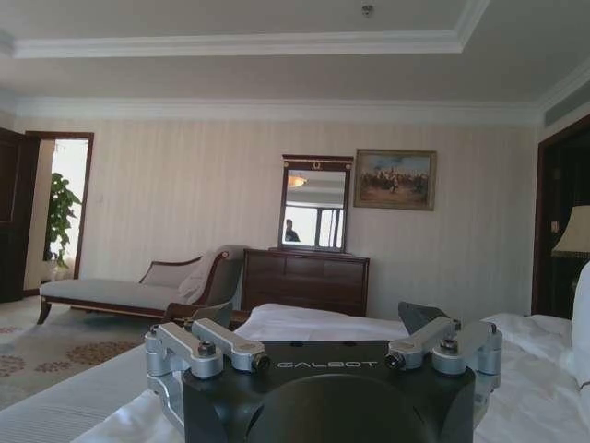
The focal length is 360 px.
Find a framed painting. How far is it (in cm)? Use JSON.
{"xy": [392, 179], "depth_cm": 372.2}
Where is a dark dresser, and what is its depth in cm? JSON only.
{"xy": [318, 281], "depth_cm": 329.9}
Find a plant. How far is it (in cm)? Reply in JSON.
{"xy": [62, 197], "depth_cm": 469.7}
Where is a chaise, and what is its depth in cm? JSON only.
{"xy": [204, 281], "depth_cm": 322.3}
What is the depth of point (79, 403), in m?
1.046
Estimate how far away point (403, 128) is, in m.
3.744
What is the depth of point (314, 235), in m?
3.785
